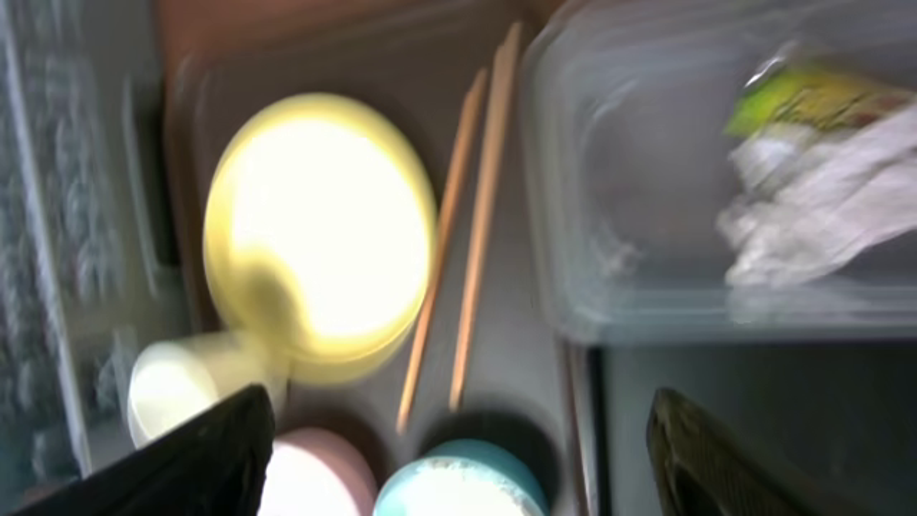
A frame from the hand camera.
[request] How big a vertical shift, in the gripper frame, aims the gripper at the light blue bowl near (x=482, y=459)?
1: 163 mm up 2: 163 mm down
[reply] 2: 163 mm down
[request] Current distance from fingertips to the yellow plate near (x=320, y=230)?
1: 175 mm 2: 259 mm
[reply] 2: 259 mm
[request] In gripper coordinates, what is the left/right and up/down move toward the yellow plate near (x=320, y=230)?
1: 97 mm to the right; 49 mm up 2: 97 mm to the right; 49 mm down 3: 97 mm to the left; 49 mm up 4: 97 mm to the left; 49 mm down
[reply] 4: 97 mm to the left; 49 mm down
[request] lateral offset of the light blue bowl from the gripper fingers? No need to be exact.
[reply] 16 mm to the right
